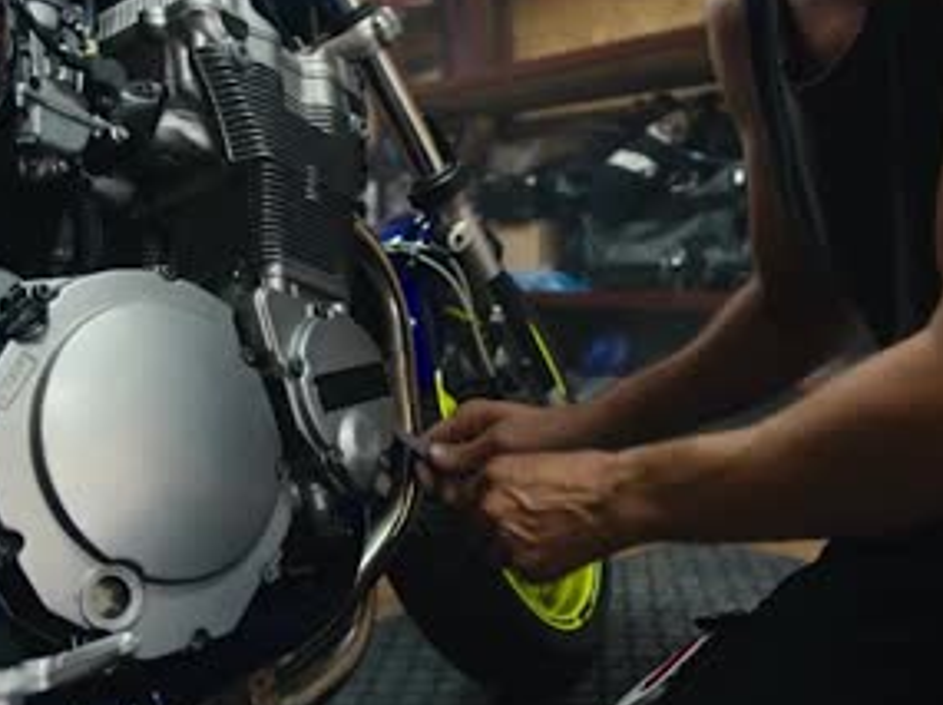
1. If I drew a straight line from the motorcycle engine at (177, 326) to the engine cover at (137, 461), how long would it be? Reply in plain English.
Approximately 3.3 inches.
